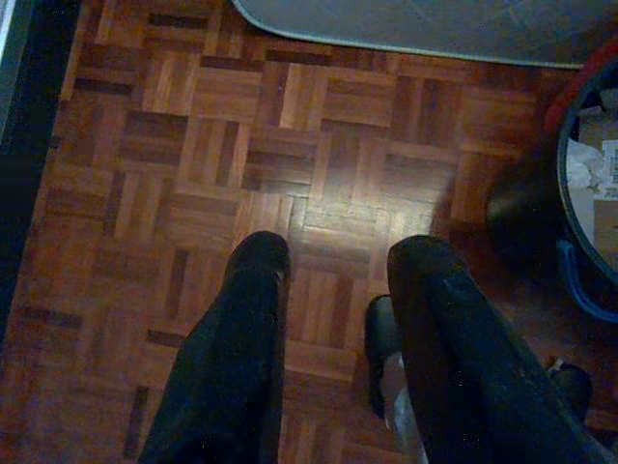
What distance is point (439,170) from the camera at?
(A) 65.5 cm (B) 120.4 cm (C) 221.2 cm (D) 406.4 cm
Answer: A
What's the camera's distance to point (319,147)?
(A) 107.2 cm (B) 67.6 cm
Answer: B
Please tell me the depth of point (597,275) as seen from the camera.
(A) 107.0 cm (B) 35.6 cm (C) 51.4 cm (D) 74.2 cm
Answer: B
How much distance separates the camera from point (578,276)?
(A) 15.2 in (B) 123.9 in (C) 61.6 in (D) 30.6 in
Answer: A
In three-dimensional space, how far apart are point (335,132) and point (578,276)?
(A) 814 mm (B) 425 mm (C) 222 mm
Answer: B
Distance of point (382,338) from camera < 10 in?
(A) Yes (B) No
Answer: B
